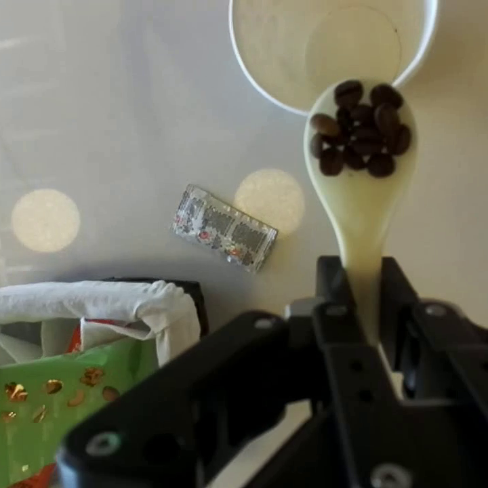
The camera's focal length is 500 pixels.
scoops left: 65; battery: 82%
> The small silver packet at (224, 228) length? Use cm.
7.5
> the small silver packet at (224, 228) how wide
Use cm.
3.5
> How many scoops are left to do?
There are 65 scoops left to do.
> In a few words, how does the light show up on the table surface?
as pale, round bright spots
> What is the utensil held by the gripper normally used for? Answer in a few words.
scooping or stirring food
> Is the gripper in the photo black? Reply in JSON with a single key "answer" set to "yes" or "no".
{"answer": "yes"}
